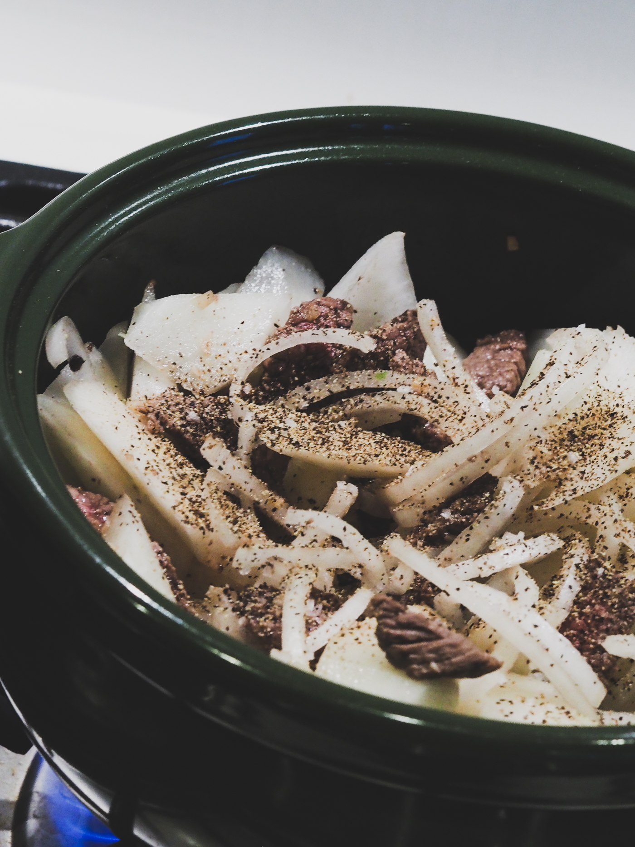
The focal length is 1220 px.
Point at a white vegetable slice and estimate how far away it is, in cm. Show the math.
Pixel: (505, 426)
Edge pixels: (400, 519), (605, 346)
Size in pixels = sqrt((605 - 400)^2 + (519 - 346)^2) = 268 px
True size: about 7.6 cm
Distance = focal length * true size / size in pixels = 1220 * 7.6 / 268 = 34.6 cm
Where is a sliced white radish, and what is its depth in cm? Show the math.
Pixel: (515, 629)
Edge pixels: (391, 536), (603, 697)
Size in pixels = sqrt((603 - 391)^2 + (697 - 536)^2) = 266 px
True size: about 6.7 cm
Distance = focal length * true size / size in pixels = 1220 * 6.7 / 266 = 30.7 cm
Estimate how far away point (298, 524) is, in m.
0.33
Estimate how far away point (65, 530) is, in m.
0.27
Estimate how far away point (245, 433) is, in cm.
34.5
